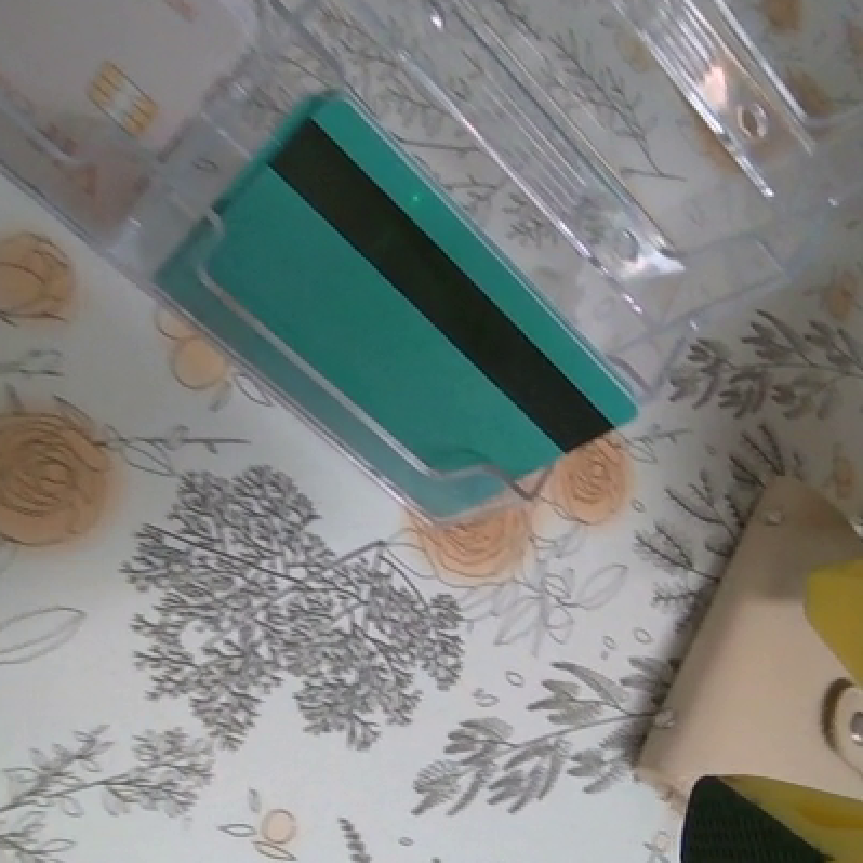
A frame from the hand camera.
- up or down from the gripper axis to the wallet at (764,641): down
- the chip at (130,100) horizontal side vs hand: left
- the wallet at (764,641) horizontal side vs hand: right
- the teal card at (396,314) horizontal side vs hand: right
